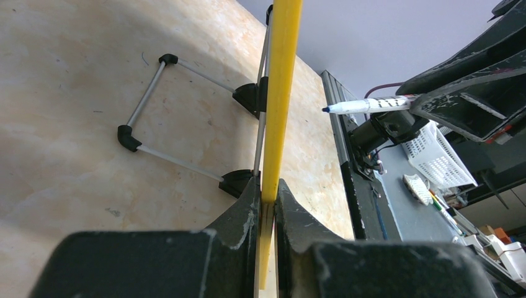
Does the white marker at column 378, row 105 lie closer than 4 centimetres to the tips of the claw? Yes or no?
no

